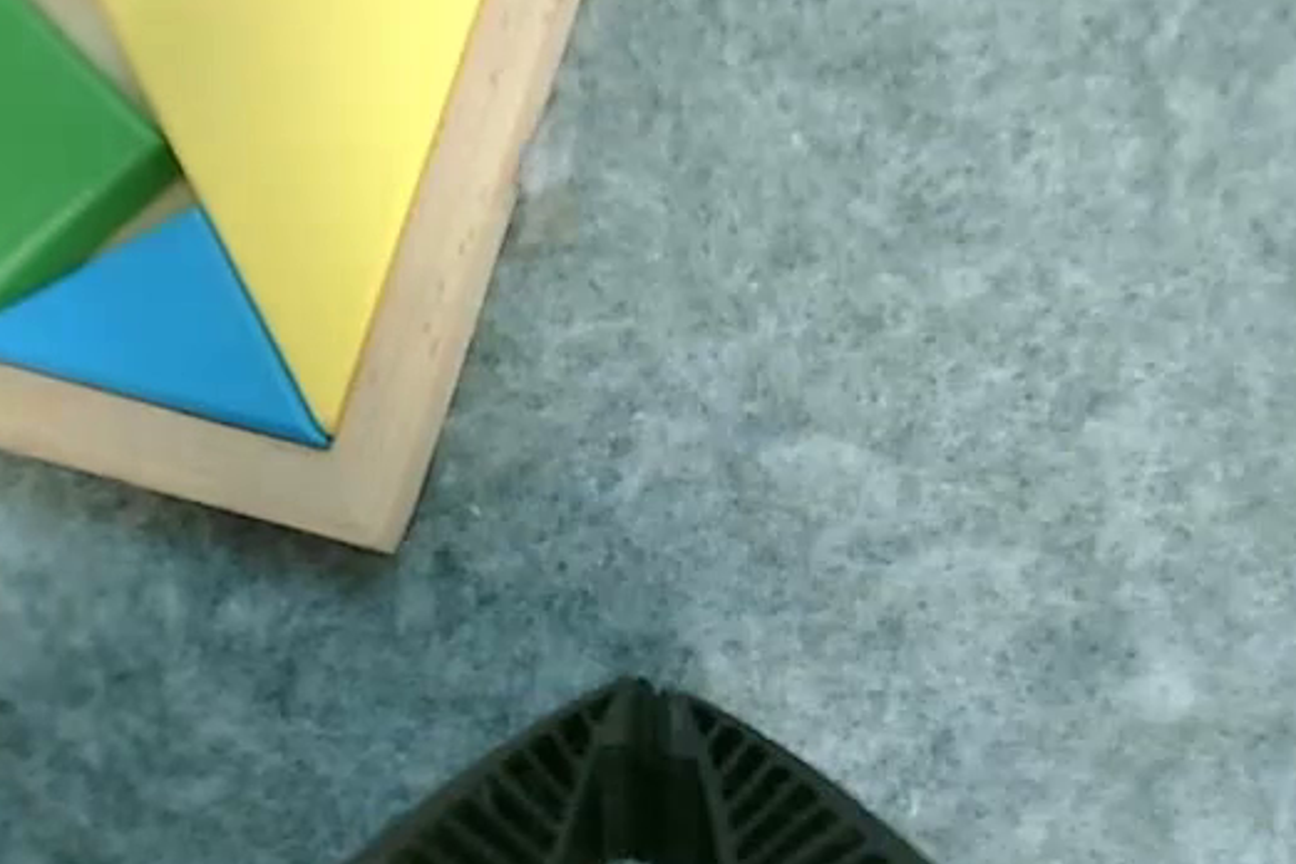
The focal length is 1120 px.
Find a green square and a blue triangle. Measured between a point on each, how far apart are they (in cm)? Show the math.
Green square: at (33, 160), depth ≈ 13.1 cm
Blue triangle: at (155, 321), depth ≈ 12.9 cm
Offset across the image ≈ 2.5 cm
Depth offset = 13.1 − 12.9 = 0.2 cm
Straight-line distance = √(offset across the image² + depth offset²) = √(2.5² + 0.2²) = 2.5 cm
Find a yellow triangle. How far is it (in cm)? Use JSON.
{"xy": [291, 36], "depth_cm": 13.5}
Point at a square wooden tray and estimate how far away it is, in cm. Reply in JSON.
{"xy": [353, 490], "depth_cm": 12.8}
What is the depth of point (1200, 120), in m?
0.146
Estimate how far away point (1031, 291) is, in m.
0.141
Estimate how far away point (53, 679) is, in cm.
13.0
